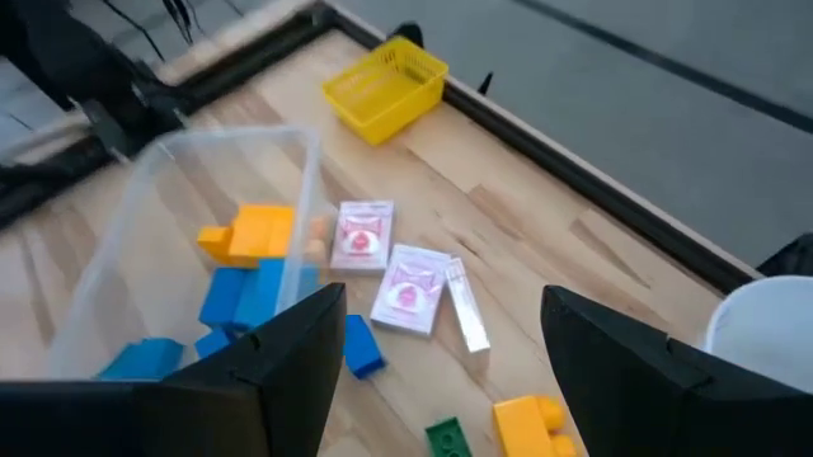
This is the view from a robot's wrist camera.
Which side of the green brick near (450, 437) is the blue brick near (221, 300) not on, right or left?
Right.
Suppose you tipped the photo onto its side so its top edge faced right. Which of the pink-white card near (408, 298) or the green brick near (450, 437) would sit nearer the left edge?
The green brick.
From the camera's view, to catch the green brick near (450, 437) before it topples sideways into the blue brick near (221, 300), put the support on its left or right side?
Left.
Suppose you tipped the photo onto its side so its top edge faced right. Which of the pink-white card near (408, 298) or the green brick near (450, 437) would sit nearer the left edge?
The green brick.
